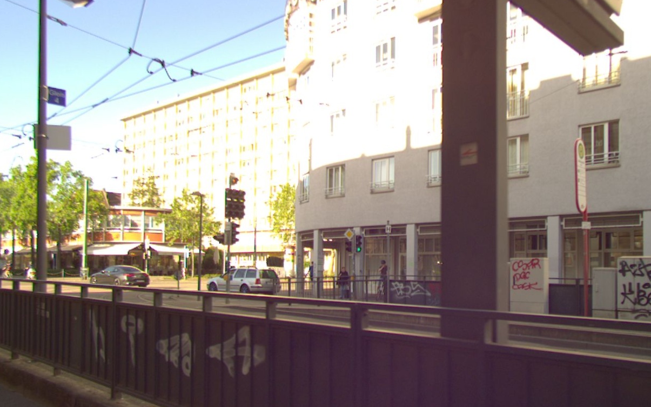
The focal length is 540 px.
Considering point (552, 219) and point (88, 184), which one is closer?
point (552, 219)

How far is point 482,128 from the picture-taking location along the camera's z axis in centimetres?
233

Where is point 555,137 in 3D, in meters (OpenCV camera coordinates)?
(8.52, -2.41, 19.54)

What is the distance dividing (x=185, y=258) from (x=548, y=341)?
61071mm

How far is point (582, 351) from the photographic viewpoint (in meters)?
9.30

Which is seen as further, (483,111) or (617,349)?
(617,349)

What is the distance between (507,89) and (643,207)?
17.7m

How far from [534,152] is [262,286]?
13330 mm

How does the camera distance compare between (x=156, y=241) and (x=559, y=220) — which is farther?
(x=156, y=241)

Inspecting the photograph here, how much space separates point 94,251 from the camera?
6675 cm

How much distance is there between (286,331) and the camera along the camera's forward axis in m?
13.1

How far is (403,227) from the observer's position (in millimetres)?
24207

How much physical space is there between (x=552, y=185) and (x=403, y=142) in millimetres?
7425

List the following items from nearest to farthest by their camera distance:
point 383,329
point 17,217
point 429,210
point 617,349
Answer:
point 617,349 → point 383,329 → point 429,210 → point 17,217

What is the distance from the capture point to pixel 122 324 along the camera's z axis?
48.8 feet

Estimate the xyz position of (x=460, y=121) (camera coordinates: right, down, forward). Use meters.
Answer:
(0.61, -0.36, 2.42)

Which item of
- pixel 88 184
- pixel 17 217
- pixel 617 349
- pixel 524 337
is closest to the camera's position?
pixel 617 349

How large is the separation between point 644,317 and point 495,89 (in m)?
10.0

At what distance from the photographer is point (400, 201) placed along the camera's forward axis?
2446cm

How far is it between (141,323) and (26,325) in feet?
30.4

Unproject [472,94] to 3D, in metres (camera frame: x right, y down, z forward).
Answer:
(0.66, -0.47, 2.40)

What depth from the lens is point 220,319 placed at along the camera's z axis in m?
16.5

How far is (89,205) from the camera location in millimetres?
65869
